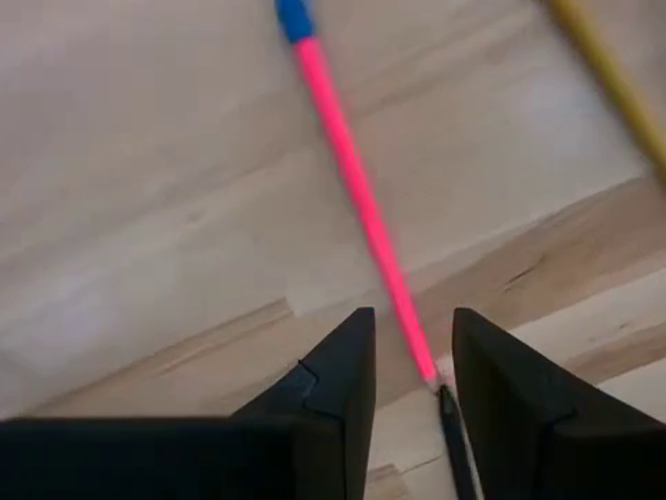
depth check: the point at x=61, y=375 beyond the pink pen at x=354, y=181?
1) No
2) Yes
2
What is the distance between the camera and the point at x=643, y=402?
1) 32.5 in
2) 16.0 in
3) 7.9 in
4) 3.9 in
3
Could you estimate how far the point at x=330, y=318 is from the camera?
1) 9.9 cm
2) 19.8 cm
2
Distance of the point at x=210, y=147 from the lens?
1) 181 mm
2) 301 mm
1
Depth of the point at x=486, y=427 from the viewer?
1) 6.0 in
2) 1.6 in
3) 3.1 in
3
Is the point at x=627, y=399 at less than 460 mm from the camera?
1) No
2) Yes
2
